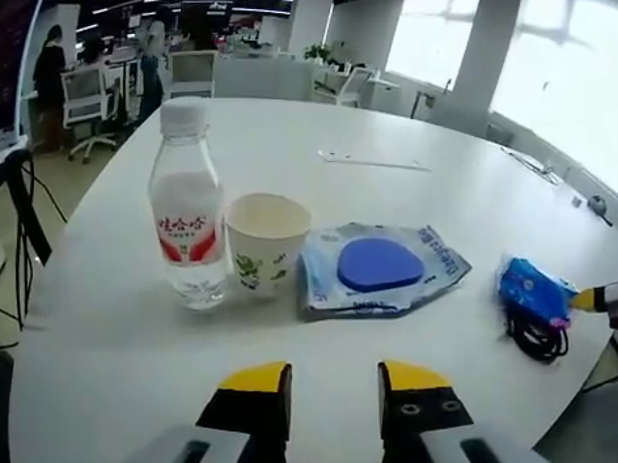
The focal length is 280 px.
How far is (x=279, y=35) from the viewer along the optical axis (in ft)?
17.218

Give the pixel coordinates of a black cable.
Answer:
[540, 336]

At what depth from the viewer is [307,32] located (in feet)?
16.023

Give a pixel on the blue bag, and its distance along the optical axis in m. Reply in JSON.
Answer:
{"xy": [534, 292], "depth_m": 0.269}

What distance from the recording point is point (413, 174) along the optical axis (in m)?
0.582

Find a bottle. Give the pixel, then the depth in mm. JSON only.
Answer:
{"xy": [189, 225], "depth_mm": 176}

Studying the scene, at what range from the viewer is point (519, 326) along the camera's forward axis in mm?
246

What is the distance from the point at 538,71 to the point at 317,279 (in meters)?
3.037

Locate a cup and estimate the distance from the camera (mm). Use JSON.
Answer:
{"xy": [267, 242], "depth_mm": 209}

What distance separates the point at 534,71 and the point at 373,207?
9.412ft

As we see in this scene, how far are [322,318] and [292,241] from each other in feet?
0.278

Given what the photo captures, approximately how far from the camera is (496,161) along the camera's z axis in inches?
37.26

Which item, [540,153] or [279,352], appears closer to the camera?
[279,352]

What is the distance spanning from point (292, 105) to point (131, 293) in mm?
893

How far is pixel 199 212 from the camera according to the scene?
176mm

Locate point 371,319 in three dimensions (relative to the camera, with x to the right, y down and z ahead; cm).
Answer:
(6.0, 8.6, 25.5)

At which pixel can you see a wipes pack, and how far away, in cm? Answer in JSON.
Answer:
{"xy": [381, 268], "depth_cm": 29.8}

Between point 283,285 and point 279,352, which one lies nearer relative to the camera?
point 279,352

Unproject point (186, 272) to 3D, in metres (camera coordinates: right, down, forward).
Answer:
(-0.098, 0.032, 0.203)

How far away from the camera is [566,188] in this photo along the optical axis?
1.071 metres

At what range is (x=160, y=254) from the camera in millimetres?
281

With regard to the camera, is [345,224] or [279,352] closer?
[279,352]
